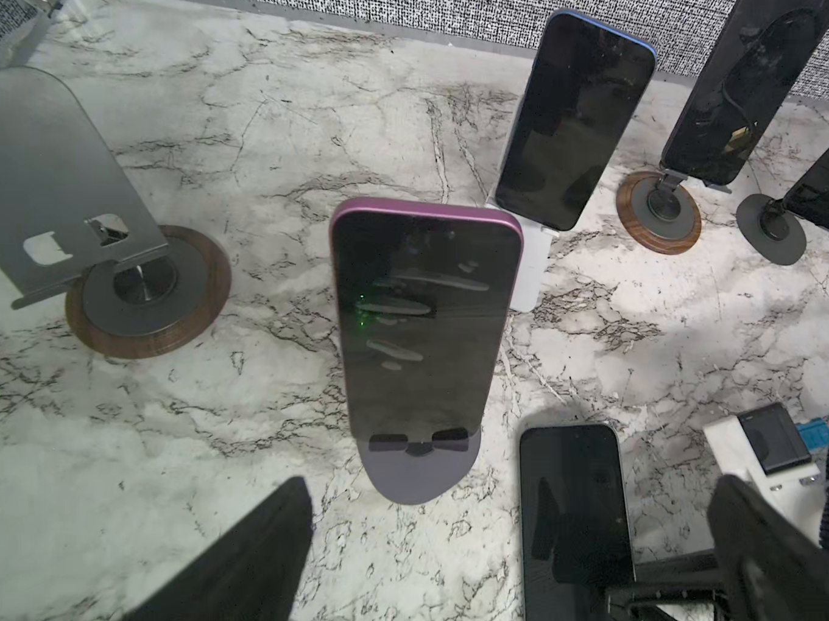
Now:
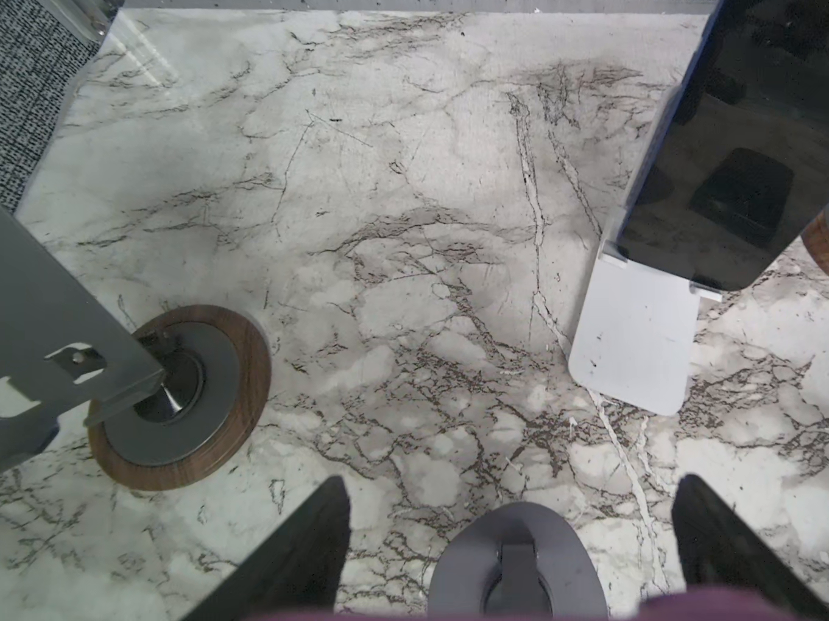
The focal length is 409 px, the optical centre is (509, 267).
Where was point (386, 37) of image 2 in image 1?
[329, 45]
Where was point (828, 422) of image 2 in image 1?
[624, 321]
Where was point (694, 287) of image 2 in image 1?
[543, 228]
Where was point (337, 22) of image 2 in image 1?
[288, 27]
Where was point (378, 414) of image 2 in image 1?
[320, 309]
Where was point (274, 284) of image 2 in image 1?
[233, 216]
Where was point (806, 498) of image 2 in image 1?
[608, 363]
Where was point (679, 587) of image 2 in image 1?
[527, 413]
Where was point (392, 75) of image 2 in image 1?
[334, 74]
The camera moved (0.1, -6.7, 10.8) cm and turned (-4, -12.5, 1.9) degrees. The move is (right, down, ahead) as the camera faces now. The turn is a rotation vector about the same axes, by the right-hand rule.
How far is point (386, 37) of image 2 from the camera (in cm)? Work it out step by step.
Same point in image 1: (329, 45)
Lens distortion: small, but non-square pixels can throw off triangulation
Depth by eye ~ 33.6 cm
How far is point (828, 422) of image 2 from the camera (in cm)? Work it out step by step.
Same point in image 1: (624, 321)
Lens distortion: small, but non-square pixels can throw off triangulation
Depth by eye ~ 23.1 cm
